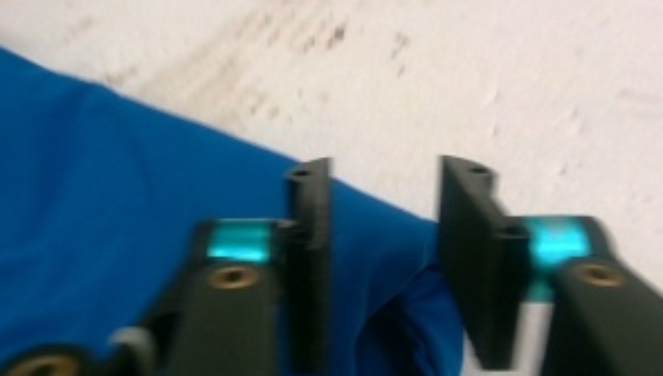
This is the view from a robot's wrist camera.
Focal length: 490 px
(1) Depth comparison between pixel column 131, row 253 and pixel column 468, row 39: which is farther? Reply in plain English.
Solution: Of pixel column 131, row 253 and pixel column 468, row 39, the one farther from the camera is pixel column 468, row 39.
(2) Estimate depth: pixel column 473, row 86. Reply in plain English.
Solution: In camera coordinates, pixel column 473, row 86 has a depth of 0.194 metres.
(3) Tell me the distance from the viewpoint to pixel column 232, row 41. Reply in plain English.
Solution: From where the picture was taken, pixel column 232, row 41 is about 0.251 metres away.
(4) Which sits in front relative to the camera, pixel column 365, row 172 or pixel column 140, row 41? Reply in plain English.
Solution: Of pixel column 140, row 41 and pixel column 365, row 172, the one nearer the lens is pixel column 365, row 172.
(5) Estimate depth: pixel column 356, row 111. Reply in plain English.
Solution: As far as I can tell, pixel column 356, row 111 is 0.199 metres from the camera.
